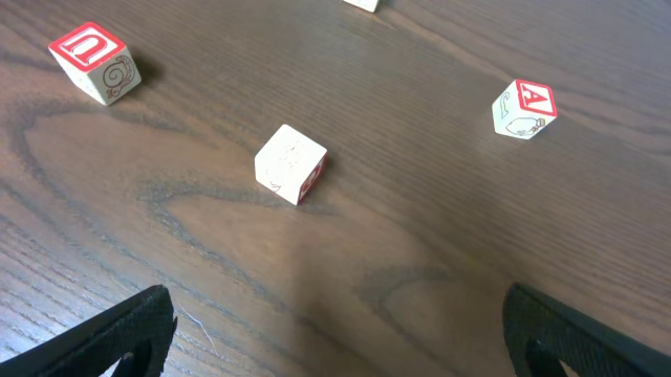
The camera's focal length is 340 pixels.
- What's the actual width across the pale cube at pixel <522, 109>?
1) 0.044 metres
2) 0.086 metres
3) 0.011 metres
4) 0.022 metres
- 1)
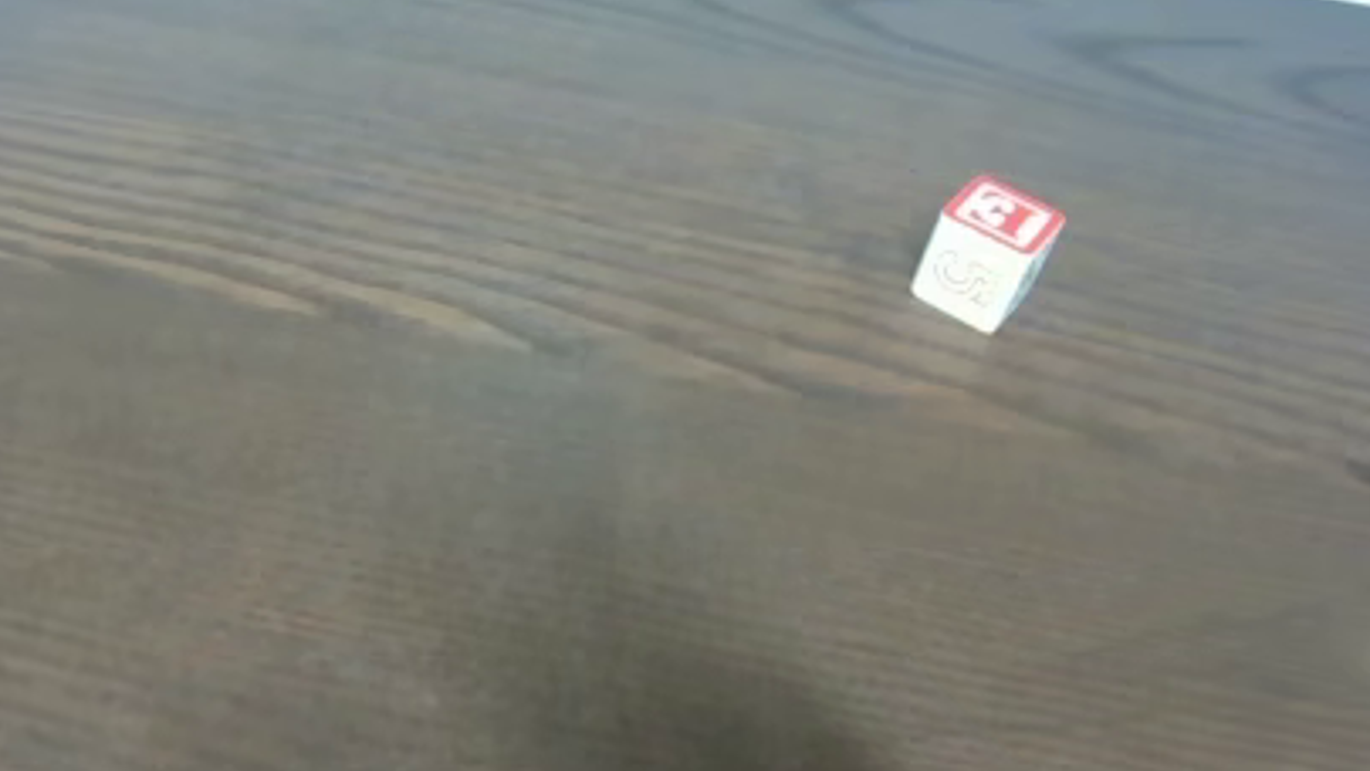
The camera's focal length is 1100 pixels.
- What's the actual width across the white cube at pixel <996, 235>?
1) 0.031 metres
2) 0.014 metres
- 1)
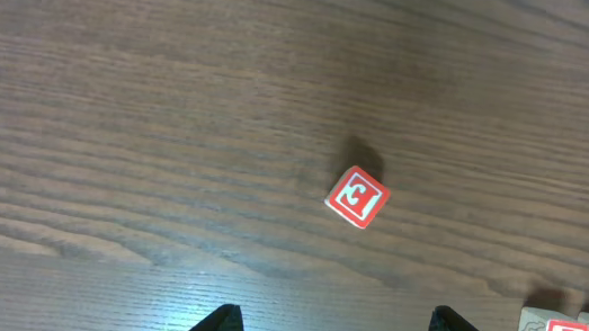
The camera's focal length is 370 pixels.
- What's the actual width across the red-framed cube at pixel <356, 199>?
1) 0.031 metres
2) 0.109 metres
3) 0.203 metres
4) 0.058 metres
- 1)
